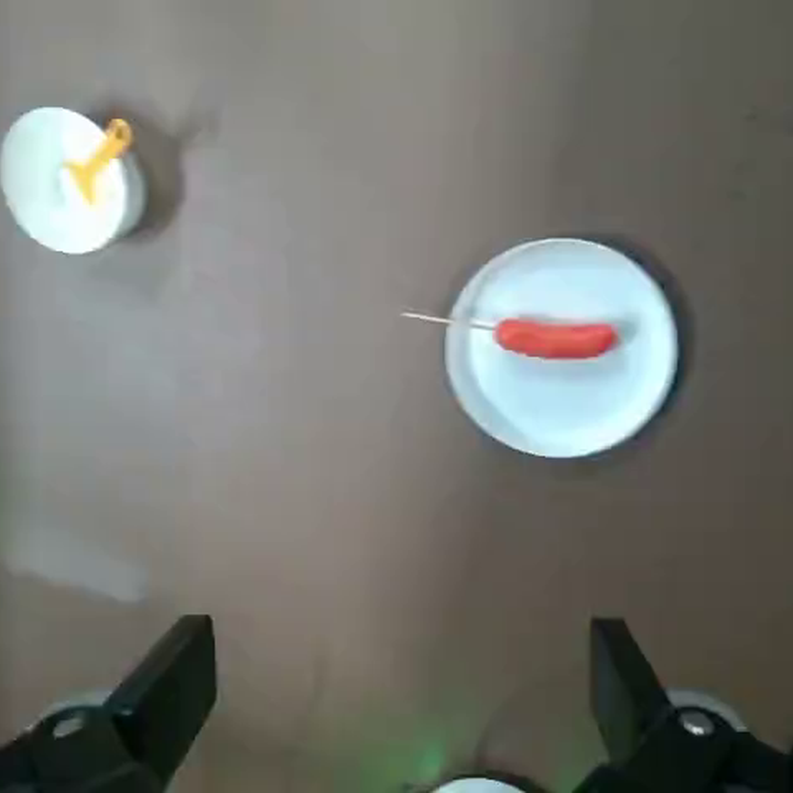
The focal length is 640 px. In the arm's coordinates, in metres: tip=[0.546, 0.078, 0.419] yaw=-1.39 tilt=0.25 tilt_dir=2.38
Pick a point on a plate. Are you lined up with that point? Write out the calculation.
Plate: pixel (560, 413)
Spot straight below the gripper: (529, 346)
Gap right in the image ≈ 0.027 m
Gap up in the image ≈ -0.063 m
Image right, in the arm's axes = (cos(yaw), sin(yaw)) = (cos(-1.39), sin(-1.39)) = (0.180, -0.984)
Image up, in the arm's axes = (-sin(yaw), cos(yaw)) = (0.984, 0.180)
Move = gap right × image right + gap up × image up = 0.027 × (0.180, -0.984) + (-0.063) × (0.984, 0.180) = (-0.057, -0.038) m
Goal = tip + move = (0.546, 0.078) + (-0.057, -0.038) = (0.489, 0.040) m
Distance to move = √((-0.057)² + (-0.038)²) = 0.069 m
Lined up (within 0.02 m)? 0.069 ≥ 0.02, so no
